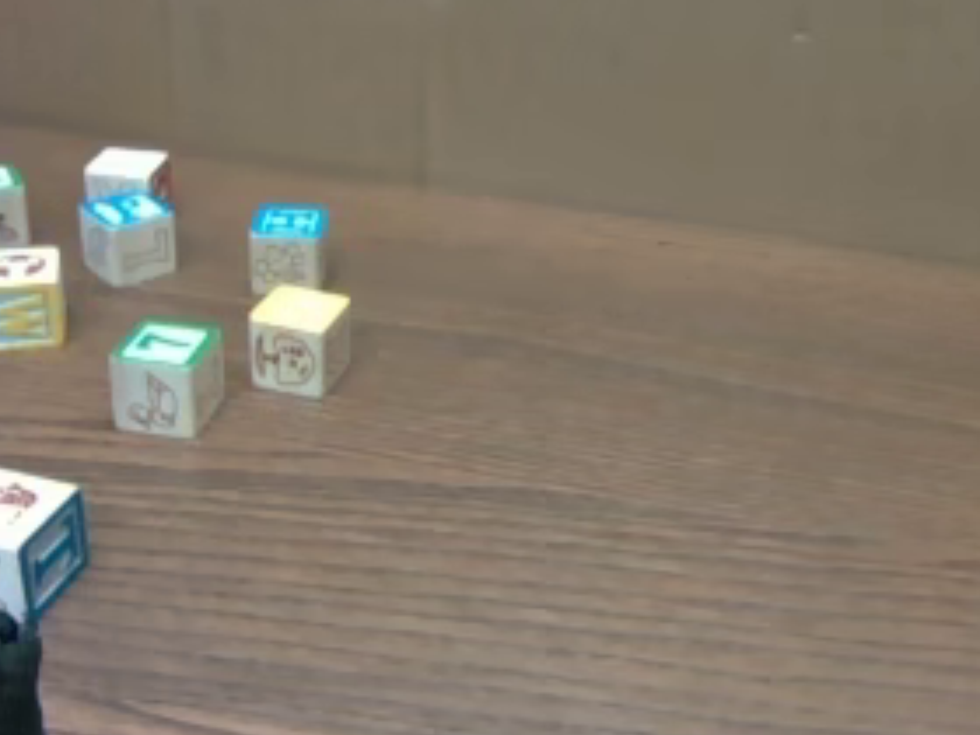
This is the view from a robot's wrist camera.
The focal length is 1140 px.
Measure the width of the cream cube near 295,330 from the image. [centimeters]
About 3.7 centimeters.
